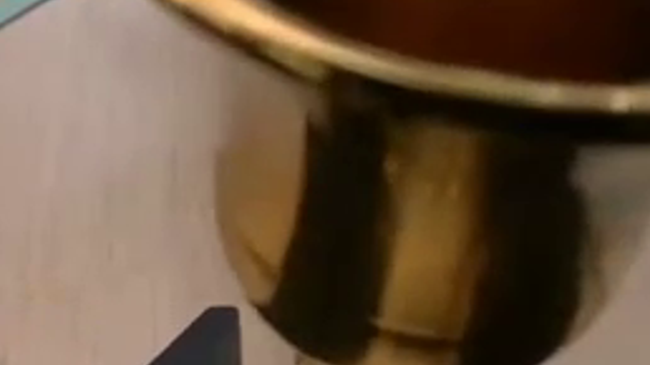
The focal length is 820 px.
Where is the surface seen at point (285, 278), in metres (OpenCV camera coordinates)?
(-0.003, 0.007, 0.060)

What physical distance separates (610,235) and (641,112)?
0.050 ft

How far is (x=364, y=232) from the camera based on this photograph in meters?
0.053

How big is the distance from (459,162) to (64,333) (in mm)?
205

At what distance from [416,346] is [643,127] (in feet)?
0.084

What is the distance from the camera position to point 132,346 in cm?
22.8

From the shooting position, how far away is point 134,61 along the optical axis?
1.002 feet

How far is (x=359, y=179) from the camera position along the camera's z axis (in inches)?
1.95

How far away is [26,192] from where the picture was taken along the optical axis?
10.27 inches

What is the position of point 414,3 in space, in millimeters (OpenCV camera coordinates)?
(8, -16, 74)

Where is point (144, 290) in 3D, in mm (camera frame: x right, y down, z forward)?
(-54, 32, 240)

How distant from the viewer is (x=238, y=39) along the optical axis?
42 millimetres

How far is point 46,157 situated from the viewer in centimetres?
27.1

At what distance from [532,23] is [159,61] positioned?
0.816 feet

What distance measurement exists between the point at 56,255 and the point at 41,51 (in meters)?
0.098

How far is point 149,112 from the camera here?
288 millimetres

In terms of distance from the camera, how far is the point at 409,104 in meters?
0.041
